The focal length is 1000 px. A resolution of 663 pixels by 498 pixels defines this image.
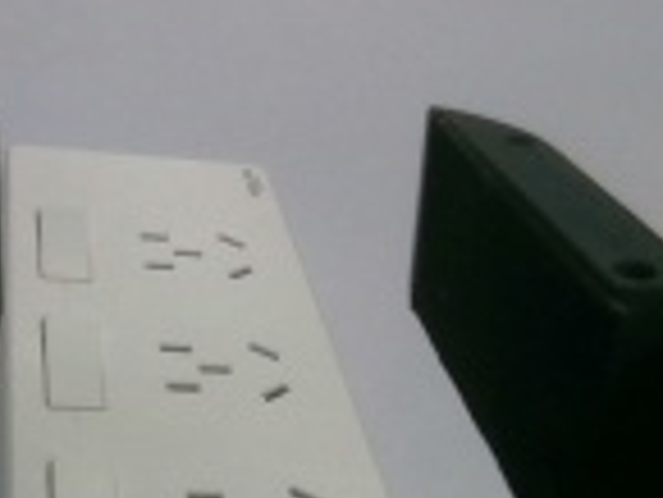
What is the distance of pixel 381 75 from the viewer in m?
0.464

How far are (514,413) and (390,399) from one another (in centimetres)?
20.8

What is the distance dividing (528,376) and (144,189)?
224 mm

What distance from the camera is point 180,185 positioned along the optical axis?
12.16 inches

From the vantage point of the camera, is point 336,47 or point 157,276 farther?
point 336,47

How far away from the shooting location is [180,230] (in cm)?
29.0

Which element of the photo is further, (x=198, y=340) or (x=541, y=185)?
(x=198, y=340)

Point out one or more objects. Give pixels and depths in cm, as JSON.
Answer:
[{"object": "strip", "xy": [166, 427], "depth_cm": 23.1}]

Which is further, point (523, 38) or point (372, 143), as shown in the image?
point (523, 38)

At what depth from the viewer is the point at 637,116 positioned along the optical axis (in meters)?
0.498

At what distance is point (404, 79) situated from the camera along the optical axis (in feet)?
1.531

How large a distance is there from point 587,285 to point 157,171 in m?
0.243

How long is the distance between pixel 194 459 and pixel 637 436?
157 millimetres

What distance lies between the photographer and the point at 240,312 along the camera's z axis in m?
0.269

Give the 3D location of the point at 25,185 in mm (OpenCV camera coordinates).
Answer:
(-91, -18, 285)

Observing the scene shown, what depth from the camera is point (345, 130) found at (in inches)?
16.30

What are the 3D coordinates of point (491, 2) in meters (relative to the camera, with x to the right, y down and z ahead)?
(0.087, -0.138, 0.572)

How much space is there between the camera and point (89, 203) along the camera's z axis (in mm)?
287
